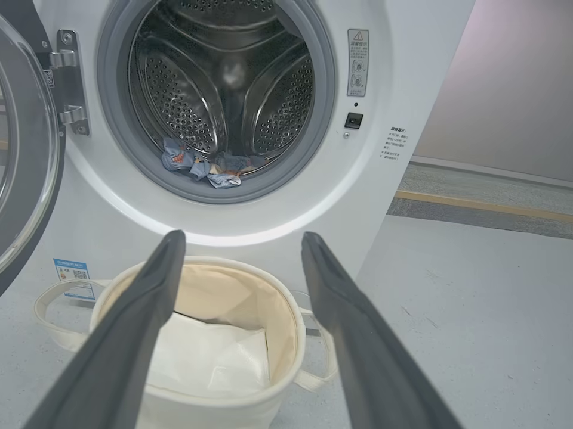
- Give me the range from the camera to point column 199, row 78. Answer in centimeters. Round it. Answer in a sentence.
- Point column 199, row 78 has a depth from the camera of 70 centimeters.
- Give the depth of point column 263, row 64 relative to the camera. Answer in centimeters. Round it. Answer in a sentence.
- In this image, the depth of point column 263, row 64 is roughly 70 centimeters.
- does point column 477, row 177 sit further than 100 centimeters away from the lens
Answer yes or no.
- Yes.
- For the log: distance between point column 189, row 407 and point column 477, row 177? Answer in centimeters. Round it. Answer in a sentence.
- The actual distance between point column 189, row 407 and point column 477, row 177 is close to 159 centimeters.
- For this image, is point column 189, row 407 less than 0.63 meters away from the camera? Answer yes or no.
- Yes.
